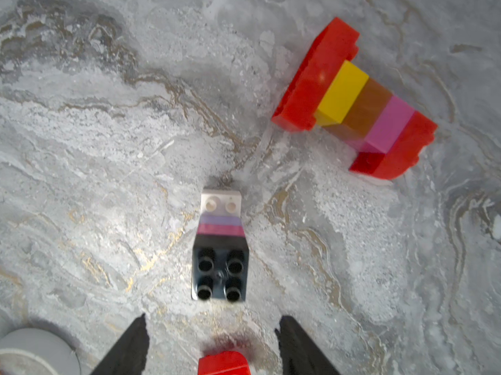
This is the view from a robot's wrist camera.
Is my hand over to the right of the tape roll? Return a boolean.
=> True
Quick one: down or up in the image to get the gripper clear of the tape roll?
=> Up
